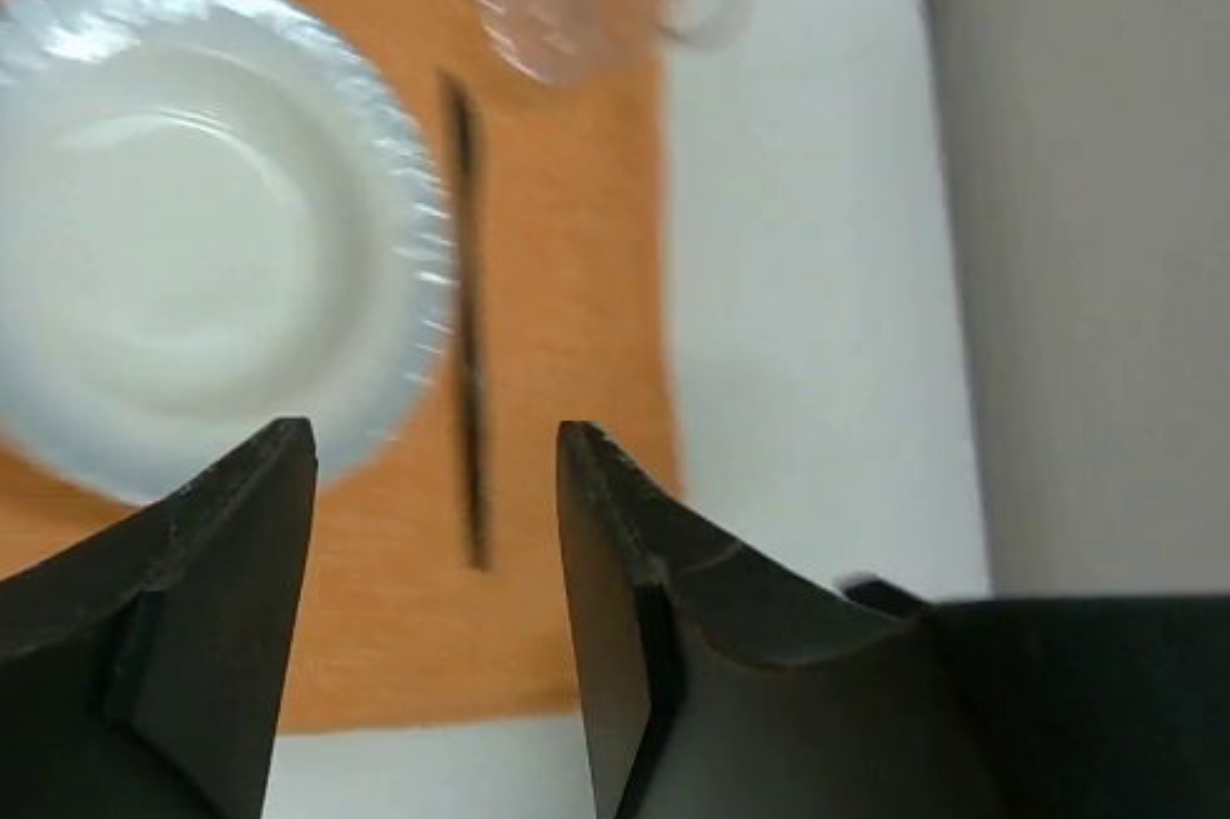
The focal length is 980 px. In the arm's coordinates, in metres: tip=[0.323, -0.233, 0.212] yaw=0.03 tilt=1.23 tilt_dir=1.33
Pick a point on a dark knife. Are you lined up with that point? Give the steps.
Dark knife: at (462, 113)
Going straight down, the gripper lands at: (92, 515)
Gap right in the picture ~ 0.138 m
Gap up in the picture ~ 0.176 m
Picture right, in the arm's axes = (cos(yaw), sin(yaw)) = (cos(0.03), sin(0.03)) = (1.000, 0.030)
Picture up, in the arm's axes = (-sin(yaw), cos(yaw)) = (-0.030, 1.000)
Move = gap right * picture right + gap up * picture up = 0.138 * (1.000, 0.030) + 0.176 * (-0.030, 1.000) = (0.133, 0.180) m
Goal = tip + move = (0.323, -0.233) + (0.133, 0.180) = (0.456, -0.053) m
Length of the move = sqrt(0.133**2 + 0.180**2) = 0.224 m
Lined up (within 0.02 m)? 0.224 >= 0.02, so no
